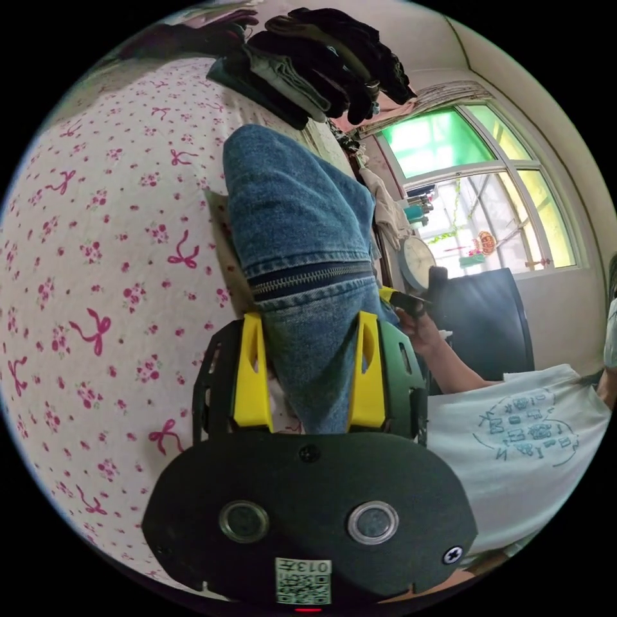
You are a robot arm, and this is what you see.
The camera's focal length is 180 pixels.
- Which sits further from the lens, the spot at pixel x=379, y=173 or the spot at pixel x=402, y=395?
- The spot at pixel x=379, y=173 sits farther back.
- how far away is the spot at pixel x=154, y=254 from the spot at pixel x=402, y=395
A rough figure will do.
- Just about 7 inches.
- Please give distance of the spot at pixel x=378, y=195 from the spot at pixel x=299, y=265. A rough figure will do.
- They're about 30 inches apart.
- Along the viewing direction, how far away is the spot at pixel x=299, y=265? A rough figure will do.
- Roughly 4 inches.
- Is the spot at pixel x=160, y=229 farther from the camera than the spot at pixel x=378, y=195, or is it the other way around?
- The spot at pixel x=378, y=195, I'd say.
